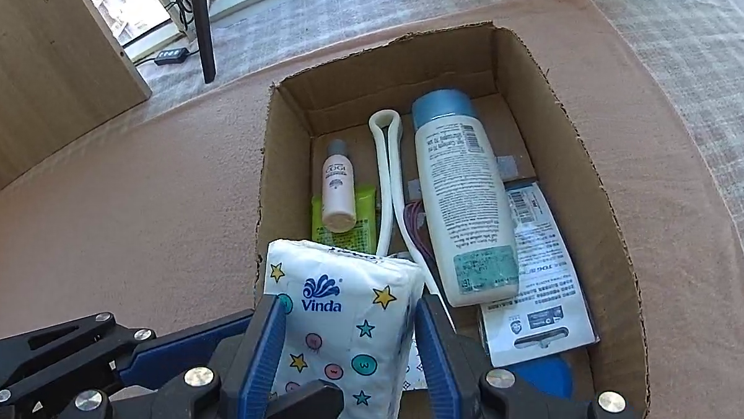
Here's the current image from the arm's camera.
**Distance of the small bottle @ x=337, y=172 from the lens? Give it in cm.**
approximately 24.4 centimetres

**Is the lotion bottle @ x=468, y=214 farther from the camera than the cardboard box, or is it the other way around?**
the cardboard box

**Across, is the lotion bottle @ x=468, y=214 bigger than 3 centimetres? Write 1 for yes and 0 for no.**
1

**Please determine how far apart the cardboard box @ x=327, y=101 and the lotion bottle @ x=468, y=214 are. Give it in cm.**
approximately 14.2 centimetres

